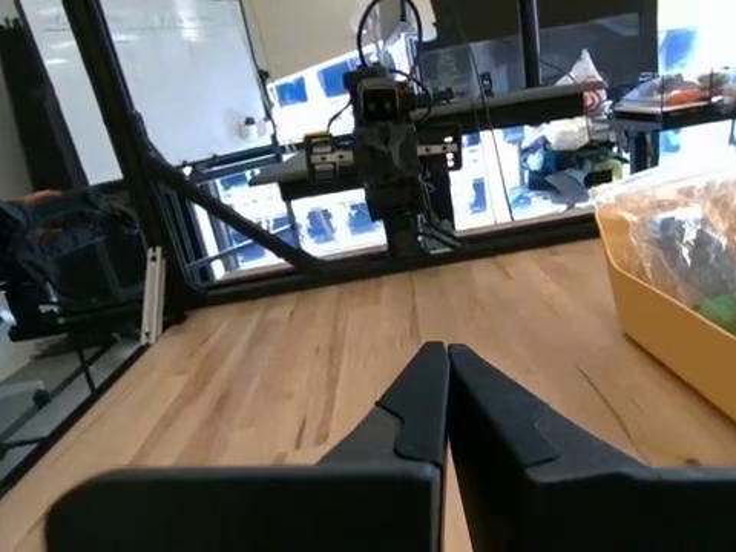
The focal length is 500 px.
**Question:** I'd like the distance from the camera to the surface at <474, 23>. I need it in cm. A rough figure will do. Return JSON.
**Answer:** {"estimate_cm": 294}

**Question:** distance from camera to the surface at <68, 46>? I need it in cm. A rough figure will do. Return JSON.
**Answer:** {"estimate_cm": 245}

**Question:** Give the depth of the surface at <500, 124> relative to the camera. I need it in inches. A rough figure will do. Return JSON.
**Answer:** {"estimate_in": 40}

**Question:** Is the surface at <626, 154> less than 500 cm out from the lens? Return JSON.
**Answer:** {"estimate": true}

